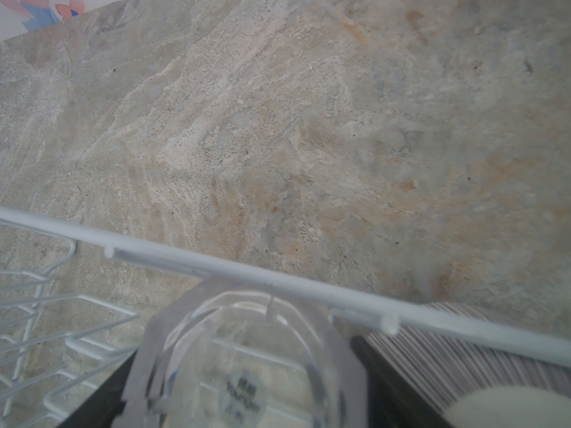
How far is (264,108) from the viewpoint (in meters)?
0.20

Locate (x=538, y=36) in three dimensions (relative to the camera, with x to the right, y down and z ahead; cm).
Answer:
(16.6, -11.0, 18.4)

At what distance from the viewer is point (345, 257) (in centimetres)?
17.3

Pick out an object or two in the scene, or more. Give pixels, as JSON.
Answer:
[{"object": "glass cup", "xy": [246, 356]}, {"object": "rim wire", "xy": [41, 227]}]

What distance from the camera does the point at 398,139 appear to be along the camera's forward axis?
0.18 m

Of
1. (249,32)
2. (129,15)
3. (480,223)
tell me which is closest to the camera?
(480,223)

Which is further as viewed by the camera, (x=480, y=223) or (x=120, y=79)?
(x=120, y=79)

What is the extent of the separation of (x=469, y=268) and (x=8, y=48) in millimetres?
505

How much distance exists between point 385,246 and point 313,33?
0.558 feet

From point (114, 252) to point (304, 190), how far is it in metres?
0.14

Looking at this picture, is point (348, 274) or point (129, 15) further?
point (129, 15)

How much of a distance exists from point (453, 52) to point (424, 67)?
0.02 meters

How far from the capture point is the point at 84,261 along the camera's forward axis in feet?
0.63

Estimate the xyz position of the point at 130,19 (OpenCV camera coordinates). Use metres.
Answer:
(-0.162, -0.190, 0.231)

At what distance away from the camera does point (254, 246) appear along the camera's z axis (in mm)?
180

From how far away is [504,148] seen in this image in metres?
0.17

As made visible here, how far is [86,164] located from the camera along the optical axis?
0.21 m

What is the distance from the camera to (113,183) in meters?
0.20
